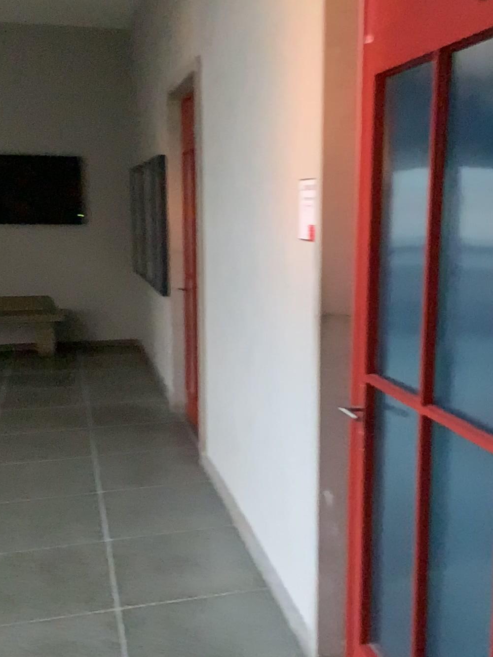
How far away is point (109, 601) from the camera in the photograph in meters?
3.23

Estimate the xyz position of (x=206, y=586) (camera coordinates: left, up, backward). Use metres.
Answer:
(0.17, -1.10, -3.34)

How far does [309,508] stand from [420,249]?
3.63ft

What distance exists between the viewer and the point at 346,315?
251cm

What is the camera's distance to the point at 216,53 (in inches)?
171

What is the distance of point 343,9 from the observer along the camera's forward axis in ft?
7.97

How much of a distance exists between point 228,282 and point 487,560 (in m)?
2.64

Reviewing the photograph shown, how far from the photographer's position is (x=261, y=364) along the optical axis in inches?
141

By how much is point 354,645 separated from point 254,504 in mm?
1152

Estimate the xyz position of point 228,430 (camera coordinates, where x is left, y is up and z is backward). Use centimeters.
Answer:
(10, -57, -437)

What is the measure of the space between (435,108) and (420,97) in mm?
478

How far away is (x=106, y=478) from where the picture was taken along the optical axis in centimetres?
465

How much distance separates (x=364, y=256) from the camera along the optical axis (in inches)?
95.5

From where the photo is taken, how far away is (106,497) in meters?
4.36

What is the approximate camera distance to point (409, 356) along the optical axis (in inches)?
99.6

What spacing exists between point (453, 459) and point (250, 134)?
7.13 ft

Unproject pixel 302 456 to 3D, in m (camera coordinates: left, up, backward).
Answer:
(-0.21, -0.49, -2.97)
